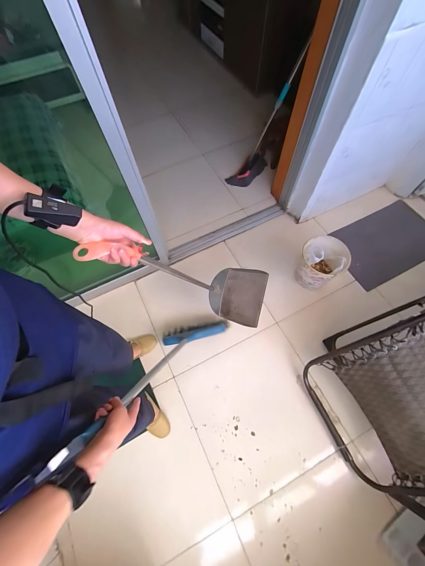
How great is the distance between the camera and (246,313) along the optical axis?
1066 mm

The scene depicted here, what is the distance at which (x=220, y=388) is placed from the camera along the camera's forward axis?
1.229 m

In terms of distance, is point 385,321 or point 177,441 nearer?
point 385,321

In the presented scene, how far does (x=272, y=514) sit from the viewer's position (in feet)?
3.377

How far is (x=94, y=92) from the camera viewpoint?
25.64 inches

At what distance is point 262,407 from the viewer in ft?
3.885

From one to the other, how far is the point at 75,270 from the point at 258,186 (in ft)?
4.396

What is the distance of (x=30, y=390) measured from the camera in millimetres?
321

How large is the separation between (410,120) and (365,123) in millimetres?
283

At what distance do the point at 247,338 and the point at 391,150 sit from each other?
1.367 meters

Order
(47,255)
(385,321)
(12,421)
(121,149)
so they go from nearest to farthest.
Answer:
(12,421), (121,149), (385,321), (47,255)

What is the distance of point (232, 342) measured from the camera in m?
1.314

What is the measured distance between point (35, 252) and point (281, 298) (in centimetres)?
134.2

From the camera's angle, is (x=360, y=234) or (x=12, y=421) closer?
(x=12, y=421)

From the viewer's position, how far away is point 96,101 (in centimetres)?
66.9

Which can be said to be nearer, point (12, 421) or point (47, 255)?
point (12, 421)

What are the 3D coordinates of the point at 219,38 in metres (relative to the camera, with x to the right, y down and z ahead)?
(0.054, -2.031, 2.003)

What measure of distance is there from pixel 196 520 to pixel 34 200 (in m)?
1.335

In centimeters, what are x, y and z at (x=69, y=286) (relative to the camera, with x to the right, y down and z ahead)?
(-77.3, 2.0, 130.7)

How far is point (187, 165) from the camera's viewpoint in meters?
1.848

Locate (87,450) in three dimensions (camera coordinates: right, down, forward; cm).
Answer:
(-20.5, 27.4, 39.6)

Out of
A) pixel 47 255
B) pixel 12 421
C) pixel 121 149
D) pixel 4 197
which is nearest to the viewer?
pixel 12 421

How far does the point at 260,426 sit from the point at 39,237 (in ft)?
4.720
